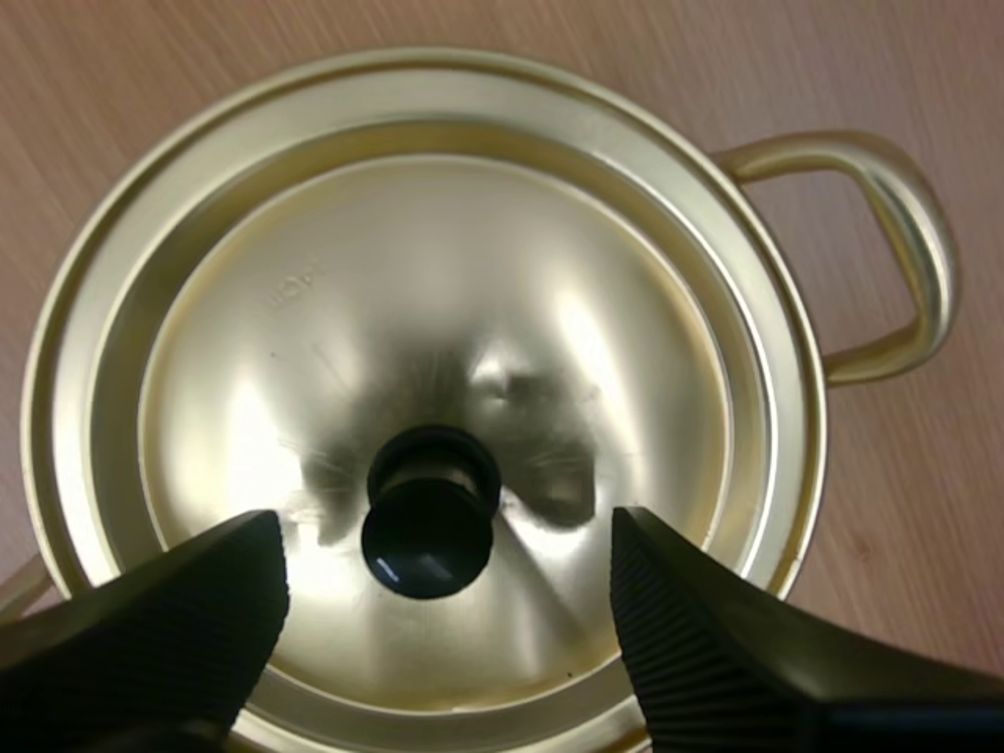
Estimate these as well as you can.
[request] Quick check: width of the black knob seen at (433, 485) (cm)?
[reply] I'd estimate 2.0 centimetres.
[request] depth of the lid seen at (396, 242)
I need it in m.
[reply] Approximately 0.124 metres.
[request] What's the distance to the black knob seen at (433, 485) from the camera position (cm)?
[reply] Estimated at 10.6 centimetres.
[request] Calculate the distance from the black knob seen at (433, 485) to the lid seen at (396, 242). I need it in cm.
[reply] It comes to 5.0 centimetres.
